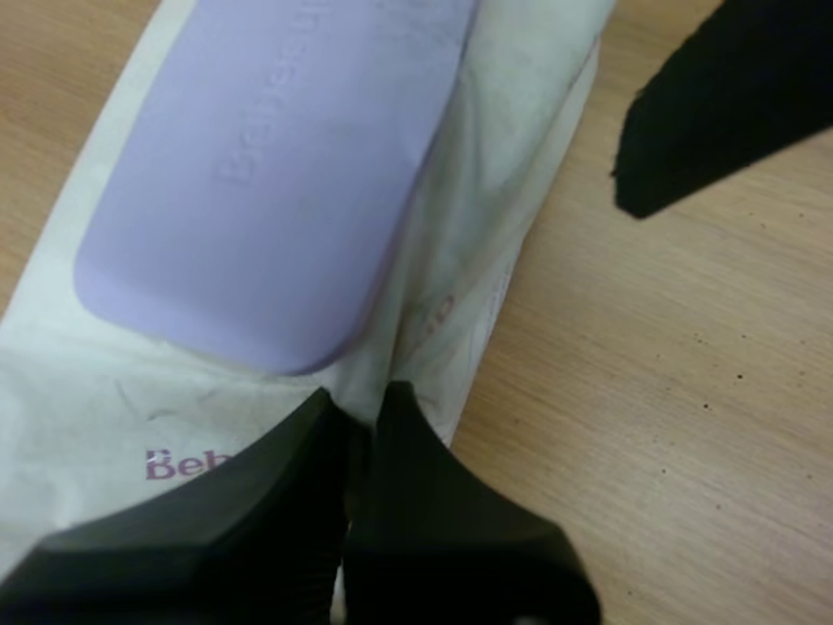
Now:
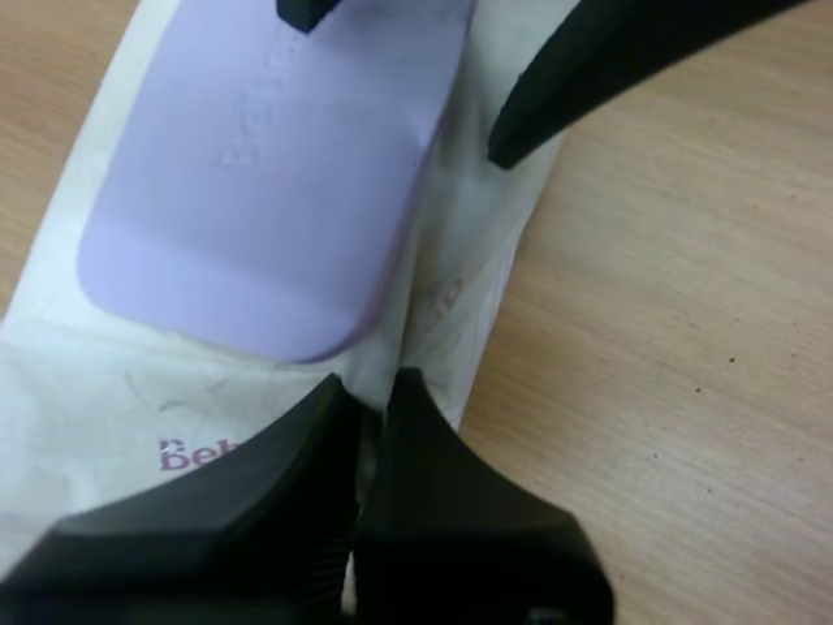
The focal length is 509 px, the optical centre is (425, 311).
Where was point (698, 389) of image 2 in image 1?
[706, 406]
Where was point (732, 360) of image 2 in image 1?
[740, 376]
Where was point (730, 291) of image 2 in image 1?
[738, 307]
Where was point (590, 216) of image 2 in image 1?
[599, 231]
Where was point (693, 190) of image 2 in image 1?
[700, 207]
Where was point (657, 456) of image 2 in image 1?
[665, 471]
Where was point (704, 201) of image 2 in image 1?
[712, 218]
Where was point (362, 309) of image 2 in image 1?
moved
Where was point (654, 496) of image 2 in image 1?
[662, 512]
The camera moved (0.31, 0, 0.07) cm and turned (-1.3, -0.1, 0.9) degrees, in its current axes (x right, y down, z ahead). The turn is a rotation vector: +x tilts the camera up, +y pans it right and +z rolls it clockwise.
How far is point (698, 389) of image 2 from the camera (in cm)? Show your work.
Match in image 1: (706, 406)
Lens distortion: small
With the camera's turn undone = (706, 406) rotated by (1.3, 0.1, -0.9) degrees = (707, 390)
Disparity in x = 707 - 698 = 9 px, too small to triangulate
Depth by eye ~ 14.4 cm
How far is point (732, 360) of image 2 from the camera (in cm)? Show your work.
Match in image 1: (740, 376)
Lens distortion: small
With the camera's turn undone = (740, 376) rotated by (1.3, 0.1, -0.9) degrees = (741, 359)
Disparity in x = 741 - 732 = 9 px, too small to triangulate
Depth by eye ~ 14.6 cm
